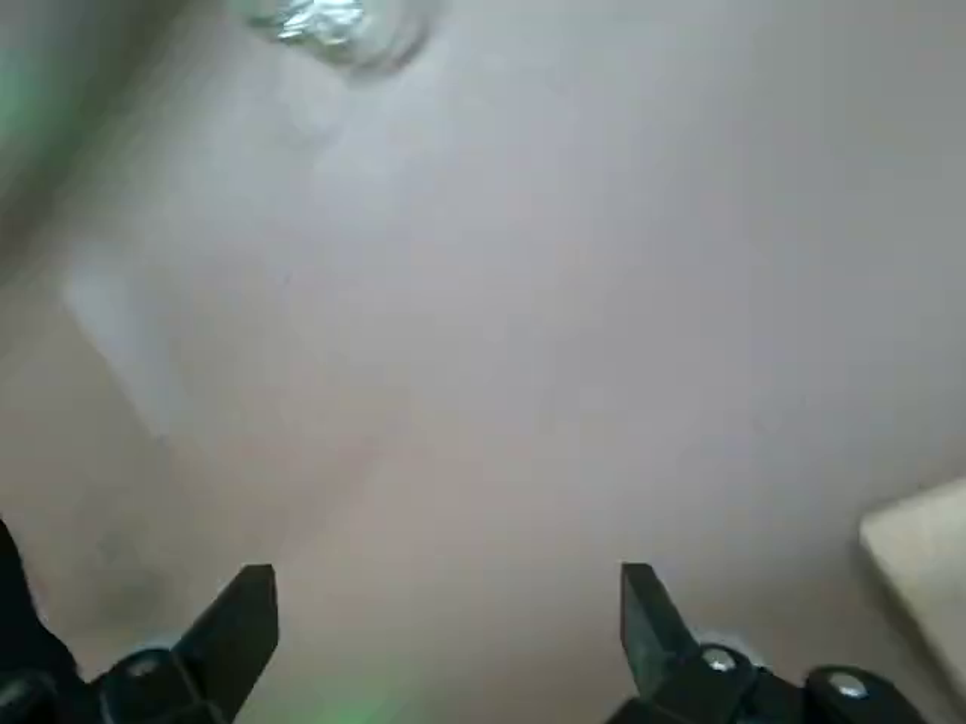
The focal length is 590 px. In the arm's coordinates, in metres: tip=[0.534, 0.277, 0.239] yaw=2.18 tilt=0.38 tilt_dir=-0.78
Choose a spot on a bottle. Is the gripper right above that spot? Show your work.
Bottle: pixel (335, 23)
Spot straight below the gripper: (608, 385)
Gap right in the image ≈ -0.187 m
Gap up in the image ≈ 0.238 m
Image right, in the arm's axes = (cos(yaw), sin(yaw)) = (cos(2.18), sin(2.18)) = (-0.572, 0.820)
Image up, in the arm's axes = (-sin(yaw), cos(yaw)) = (-0.820, -0.572)
Move = gap right × image right + gap up × image up = -0.187 × (-0.572, 0.820) + 0.238 × (-0.820, -0.572) = (-0.088, -0.289) m
New position = tip + move = (0.534, 0.277) + (-0.088, -0.289) = (0.446, -0.012) m
Length of the move = √((-0.088)² + (-0.289)²) = 0.302 m
Lined up (within 0.02 m)? 0.302 ≥ 0.02, so no
